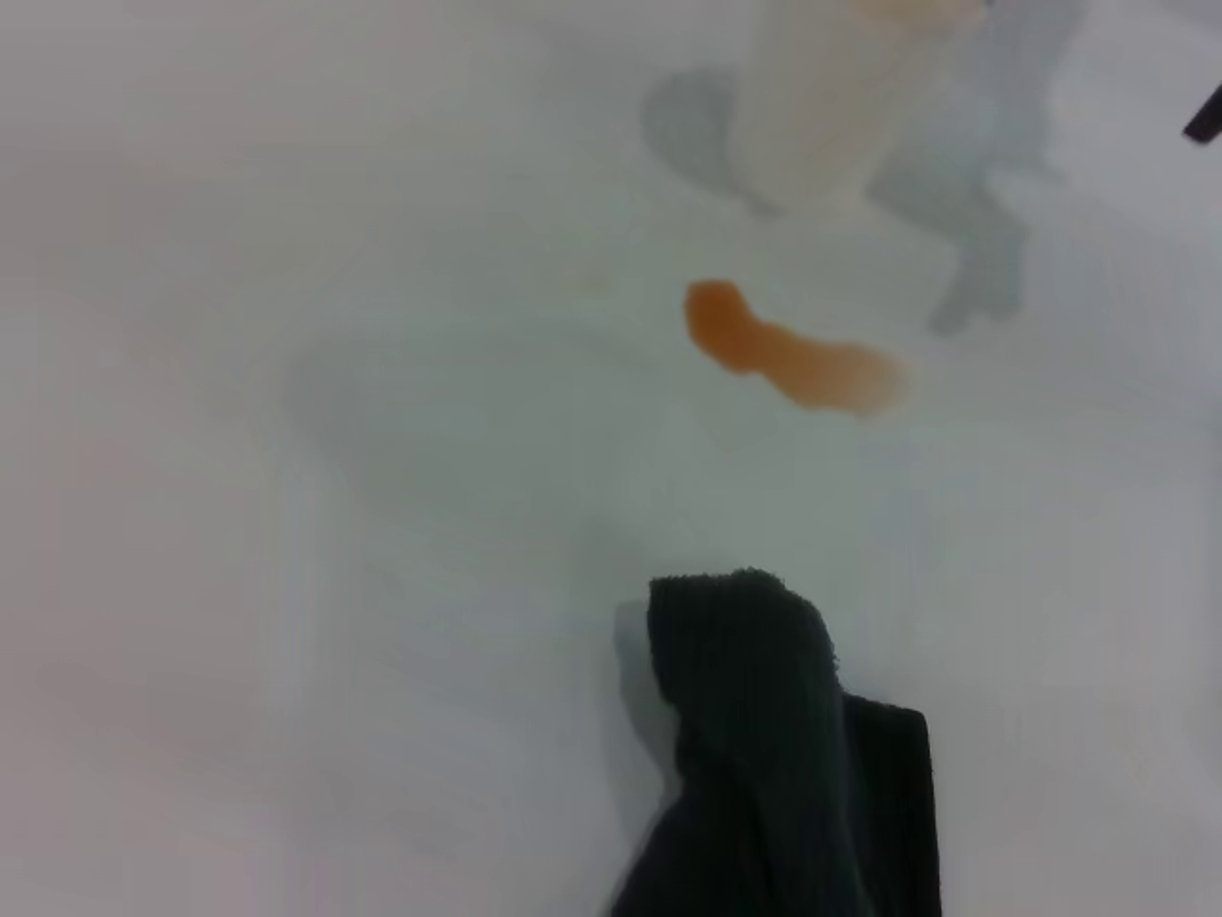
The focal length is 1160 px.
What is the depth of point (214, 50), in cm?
38.8
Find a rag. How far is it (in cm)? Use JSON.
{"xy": [783, 765], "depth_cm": 25.9}
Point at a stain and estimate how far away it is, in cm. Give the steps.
Location: (783, 356)
Edges: (684, 305), (891, 402)
Span in pixels = sqrt((891 - 684)^2 + (402 - 305)^2) = 229 px
True span: about 7.1 cm
Distance = focal length * true span / span in pixels = 1160 * 7.1 / 229 = 36.0 cm
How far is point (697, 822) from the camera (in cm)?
26.3
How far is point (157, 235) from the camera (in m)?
0.337
